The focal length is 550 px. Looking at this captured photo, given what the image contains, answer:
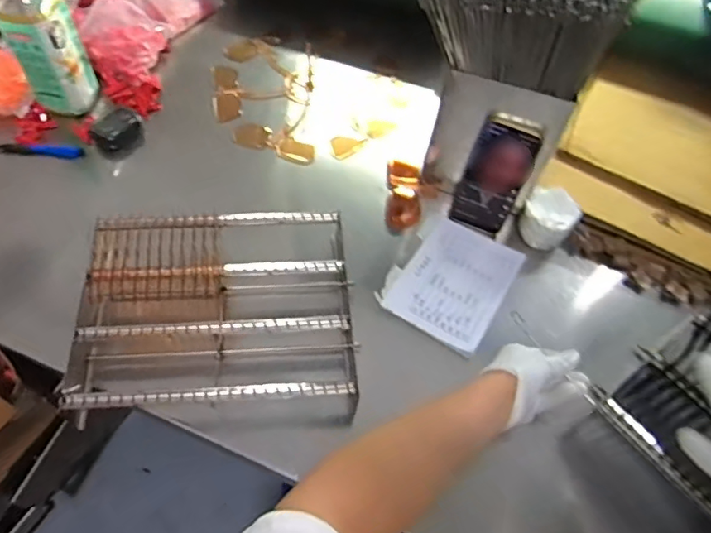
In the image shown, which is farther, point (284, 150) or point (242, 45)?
point (242, 45)

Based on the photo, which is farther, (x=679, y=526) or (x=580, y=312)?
(x=580, y=312)

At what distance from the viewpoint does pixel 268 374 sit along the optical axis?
2.309 ft

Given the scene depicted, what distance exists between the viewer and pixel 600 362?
730mm

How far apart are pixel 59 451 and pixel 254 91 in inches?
38.59

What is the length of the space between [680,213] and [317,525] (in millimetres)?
669

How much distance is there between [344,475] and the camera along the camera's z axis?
0.545m

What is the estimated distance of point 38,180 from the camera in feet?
2.534

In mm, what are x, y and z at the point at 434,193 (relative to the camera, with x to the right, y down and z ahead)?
(113, -106, 805)

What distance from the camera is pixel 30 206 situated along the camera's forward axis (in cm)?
77.0

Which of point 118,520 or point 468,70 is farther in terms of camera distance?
point 118,520

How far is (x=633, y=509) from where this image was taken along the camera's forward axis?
2.208 feet

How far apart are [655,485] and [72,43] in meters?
0.933

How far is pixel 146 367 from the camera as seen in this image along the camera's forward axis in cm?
63.8

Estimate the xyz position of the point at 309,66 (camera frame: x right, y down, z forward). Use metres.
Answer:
(-0.078, -0.333, 0.914)

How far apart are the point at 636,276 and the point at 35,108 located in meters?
0.906

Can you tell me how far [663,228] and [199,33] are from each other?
2.653 feet

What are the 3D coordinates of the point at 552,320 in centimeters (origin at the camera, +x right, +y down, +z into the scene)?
(26.2, 7.3, 75.6)

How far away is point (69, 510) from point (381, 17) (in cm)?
127.3

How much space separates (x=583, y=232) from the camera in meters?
0.791

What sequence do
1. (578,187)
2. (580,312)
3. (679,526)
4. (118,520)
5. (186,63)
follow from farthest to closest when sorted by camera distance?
1. (118,520)
2. (186,63)
3. (578,187)
4. (580,312)
5. (679,526)

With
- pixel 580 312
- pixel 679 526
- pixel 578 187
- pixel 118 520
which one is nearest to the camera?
pixel 679 526

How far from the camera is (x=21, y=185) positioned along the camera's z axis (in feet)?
2.495
